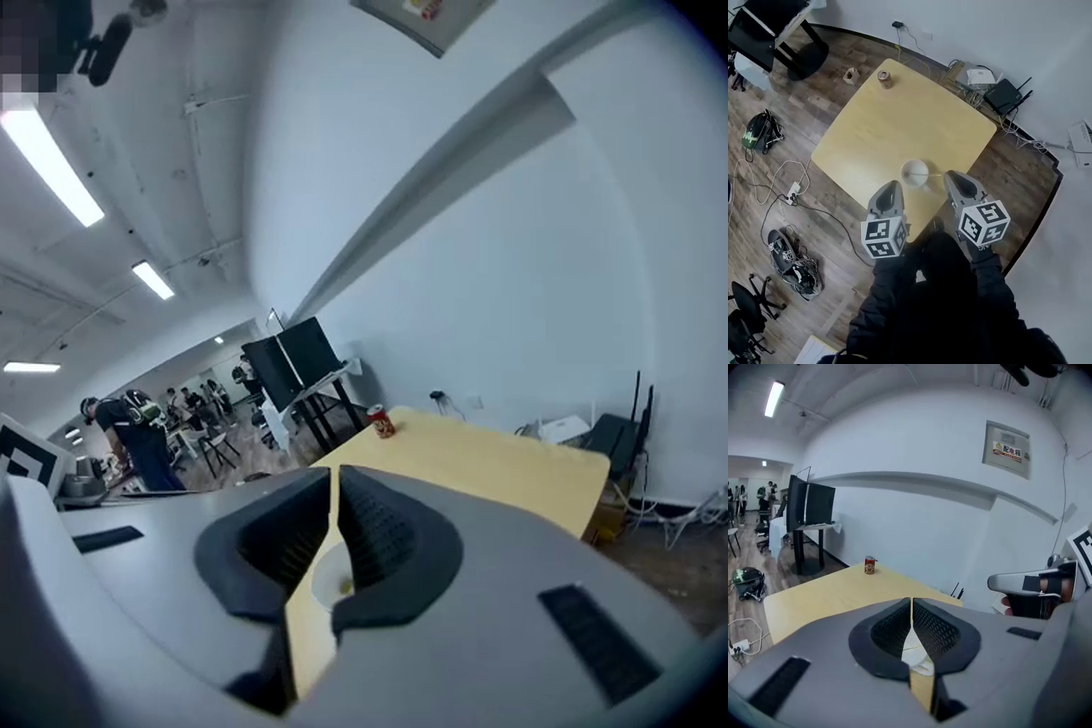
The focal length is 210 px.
Q1. Guess how far point (261, 245) is from the lens.
A1. Approximately 2.23 m

Q2. Guess how far point (197, 389) is from the lens.
A2. Approximately 3.75 m

Q3. Guess how far point (188, 329) is from the lens.
A3. Approximately 3.33 m

Q4. Guess how far point (237, 285) is from the lens.
A4. Approximately 3.82 m

Q5. Guess how far point (153, 306) is from the lens.
A5. Approximately 2.95 m

